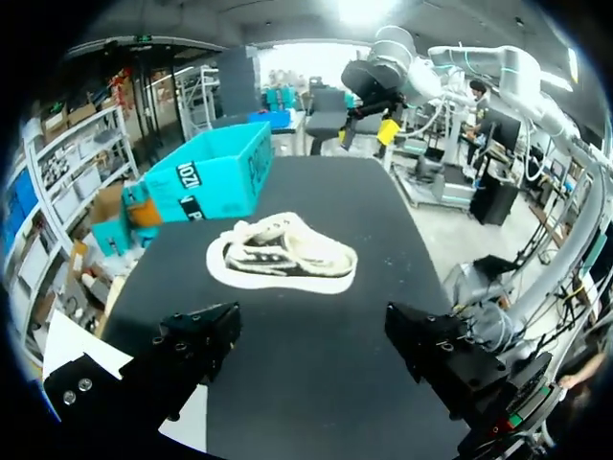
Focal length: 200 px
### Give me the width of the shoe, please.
Something like 12.1 centimetres.

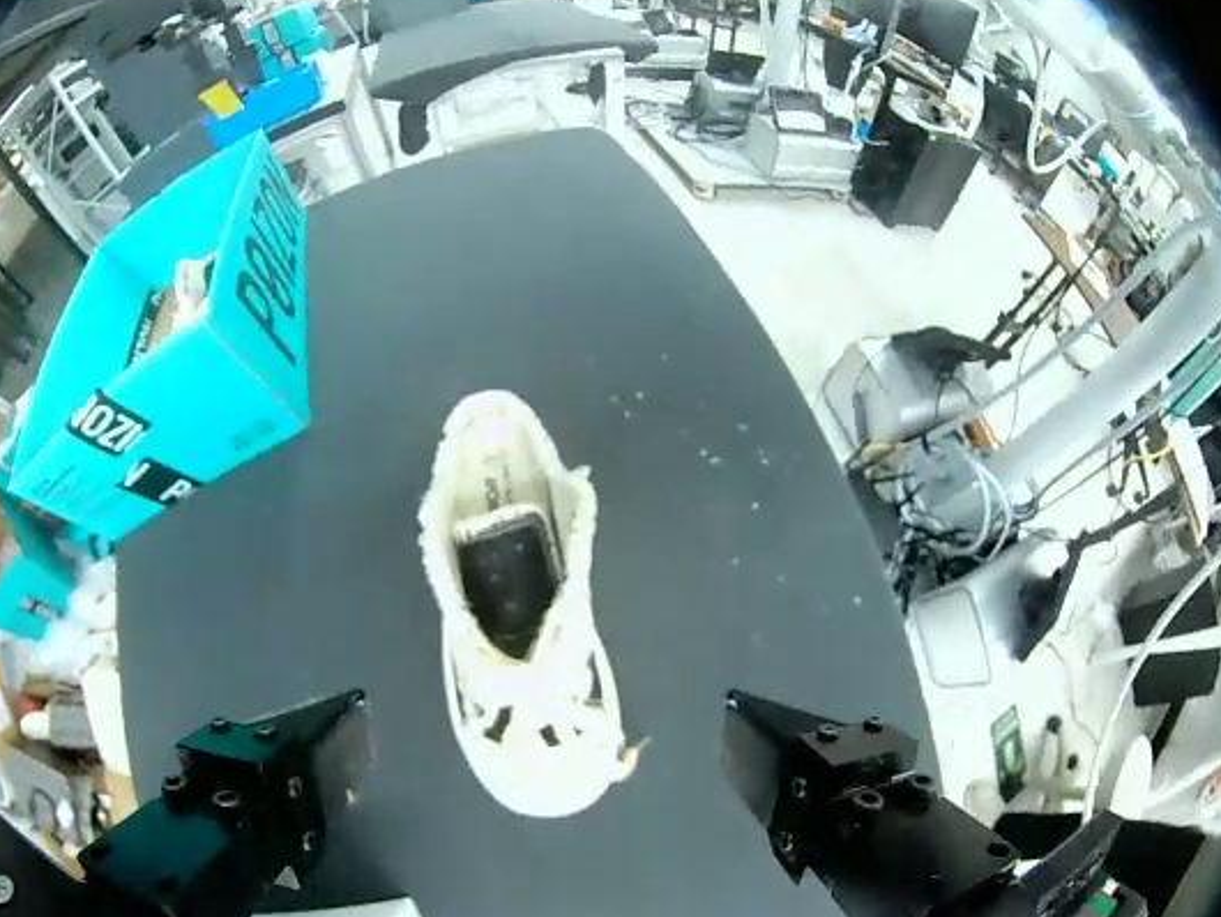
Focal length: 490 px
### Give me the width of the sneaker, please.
Something like 7.1 centimetres.

